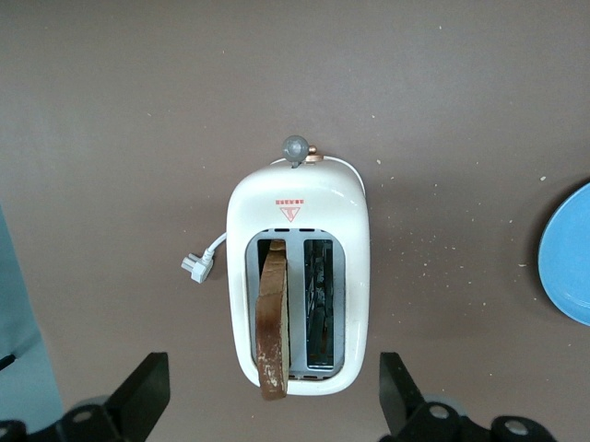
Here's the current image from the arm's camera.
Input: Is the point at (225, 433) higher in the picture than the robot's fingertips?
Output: No.
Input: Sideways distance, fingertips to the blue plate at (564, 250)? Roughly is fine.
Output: Right by 34cm.
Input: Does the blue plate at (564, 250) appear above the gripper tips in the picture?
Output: Yes.
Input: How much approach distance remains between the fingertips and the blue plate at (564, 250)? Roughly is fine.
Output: 27cm.
